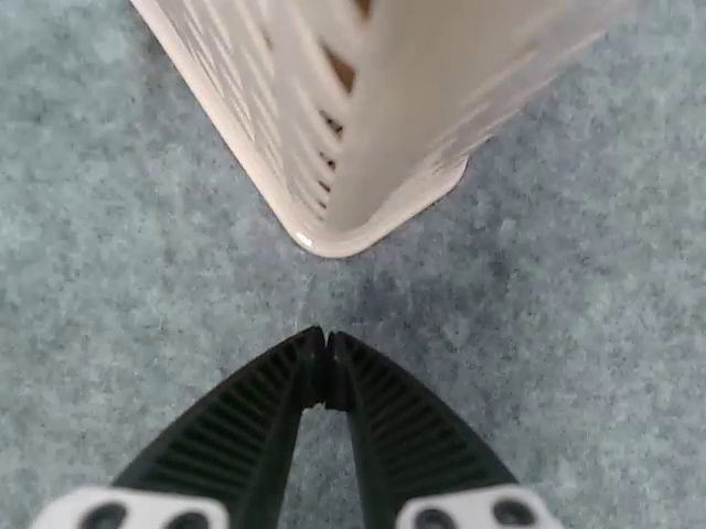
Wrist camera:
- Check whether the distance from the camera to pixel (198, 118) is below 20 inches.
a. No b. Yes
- b. Yes
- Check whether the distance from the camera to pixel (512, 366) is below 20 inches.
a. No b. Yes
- b. Yes
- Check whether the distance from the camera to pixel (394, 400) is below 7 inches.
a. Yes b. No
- a. Yes
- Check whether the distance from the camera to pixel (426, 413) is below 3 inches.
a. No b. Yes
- a. No
